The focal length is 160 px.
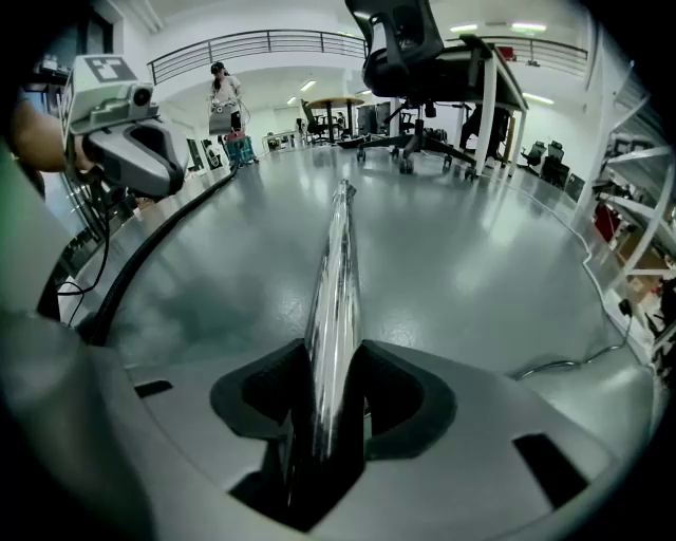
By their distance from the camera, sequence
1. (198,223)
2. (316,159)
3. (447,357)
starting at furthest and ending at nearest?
(316,159), (198,223), (447,357)

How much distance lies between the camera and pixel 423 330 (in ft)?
0.47

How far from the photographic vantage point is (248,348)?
146 millimetres

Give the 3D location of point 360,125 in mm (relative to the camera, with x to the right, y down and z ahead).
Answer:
(858, -4297, 3965)

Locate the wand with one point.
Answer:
(336, 285)

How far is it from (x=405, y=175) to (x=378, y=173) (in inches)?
4.32

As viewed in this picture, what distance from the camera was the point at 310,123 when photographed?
3.10m

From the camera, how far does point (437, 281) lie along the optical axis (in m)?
0.19

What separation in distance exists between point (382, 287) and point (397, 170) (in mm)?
697

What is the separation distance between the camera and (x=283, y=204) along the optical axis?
42.7 centimetres

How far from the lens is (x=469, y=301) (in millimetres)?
158

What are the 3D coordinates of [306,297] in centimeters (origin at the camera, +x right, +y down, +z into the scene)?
(-3.2, 4.0, 19.1)

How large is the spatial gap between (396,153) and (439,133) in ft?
10.57

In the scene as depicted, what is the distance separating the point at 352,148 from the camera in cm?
167.0

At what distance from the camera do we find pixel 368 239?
0.27 metres

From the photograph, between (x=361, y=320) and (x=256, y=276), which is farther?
(x=256, y=276)

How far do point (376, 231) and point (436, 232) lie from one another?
4.62 inches

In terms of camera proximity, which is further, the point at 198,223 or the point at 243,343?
the point at 198,223
